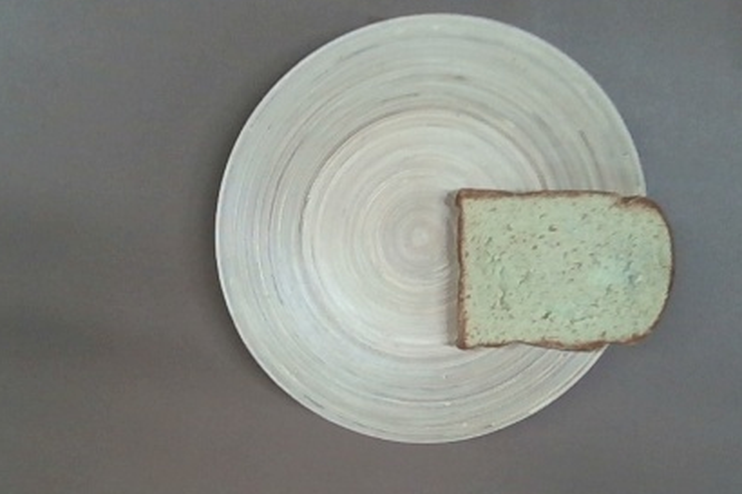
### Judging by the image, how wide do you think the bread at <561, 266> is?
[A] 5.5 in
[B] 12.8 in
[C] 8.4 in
[A]

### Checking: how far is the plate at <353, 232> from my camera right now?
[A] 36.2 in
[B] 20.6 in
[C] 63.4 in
[B]

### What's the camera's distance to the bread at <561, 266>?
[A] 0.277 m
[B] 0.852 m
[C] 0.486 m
[C]

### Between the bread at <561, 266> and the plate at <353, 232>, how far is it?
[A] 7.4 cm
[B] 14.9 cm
[B]

